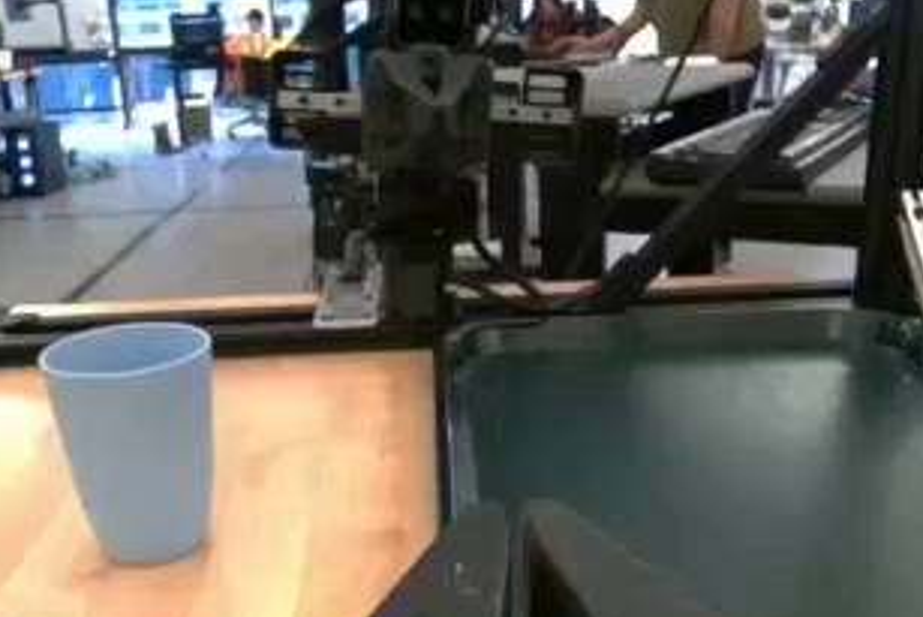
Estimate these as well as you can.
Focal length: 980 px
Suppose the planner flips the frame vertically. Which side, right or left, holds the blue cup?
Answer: left
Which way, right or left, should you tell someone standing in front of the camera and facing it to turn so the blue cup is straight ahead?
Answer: right
